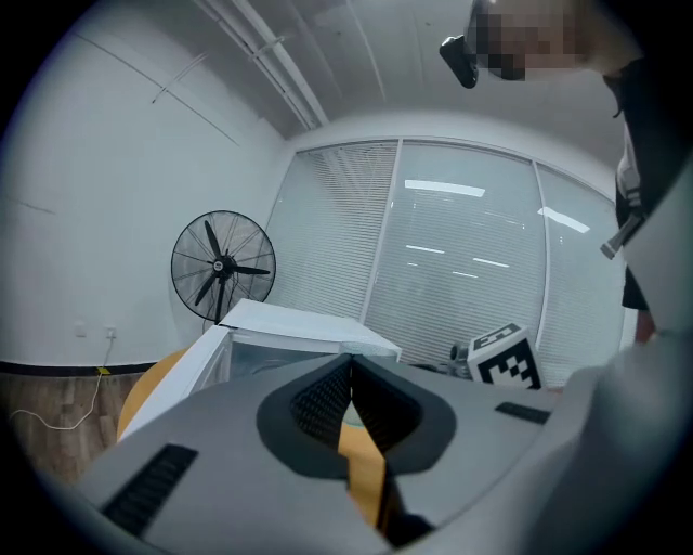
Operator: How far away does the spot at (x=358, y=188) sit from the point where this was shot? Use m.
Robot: I'd estimate 1.134 m.
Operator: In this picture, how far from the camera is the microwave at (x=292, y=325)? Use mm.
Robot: The depth is 385 mm.
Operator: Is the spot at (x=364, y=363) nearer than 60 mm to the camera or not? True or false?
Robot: false
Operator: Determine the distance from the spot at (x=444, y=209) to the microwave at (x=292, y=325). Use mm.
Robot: I get 1054 mm.
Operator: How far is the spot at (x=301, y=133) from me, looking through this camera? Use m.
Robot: Close to 1.486 m.
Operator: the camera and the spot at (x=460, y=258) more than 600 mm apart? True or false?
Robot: true
